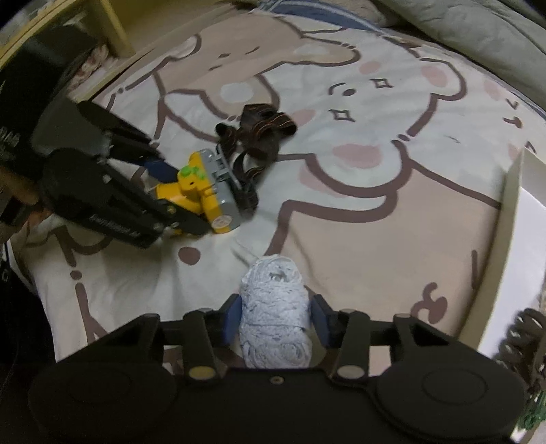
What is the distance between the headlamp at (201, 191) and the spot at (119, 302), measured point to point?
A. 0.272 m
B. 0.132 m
B. 0.132 m
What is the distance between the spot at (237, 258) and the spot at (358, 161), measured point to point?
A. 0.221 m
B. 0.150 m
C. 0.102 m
B. 0.150 m
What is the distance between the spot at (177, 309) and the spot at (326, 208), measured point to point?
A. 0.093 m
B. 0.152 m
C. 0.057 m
B. 0.152 m
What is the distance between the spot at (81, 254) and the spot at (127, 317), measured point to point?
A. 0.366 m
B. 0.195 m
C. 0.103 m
C. 0.103 m
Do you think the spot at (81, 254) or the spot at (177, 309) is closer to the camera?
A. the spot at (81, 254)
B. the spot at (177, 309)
B. the spot at (177, 309)
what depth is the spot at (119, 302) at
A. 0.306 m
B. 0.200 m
B. 0.200 m
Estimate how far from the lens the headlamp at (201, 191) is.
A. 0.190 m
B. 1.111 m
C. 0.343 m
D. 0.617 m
A. 0.190 m
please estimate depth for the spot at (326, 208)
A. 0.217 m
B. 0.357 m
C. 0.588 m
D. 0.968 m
A. 0.217 m
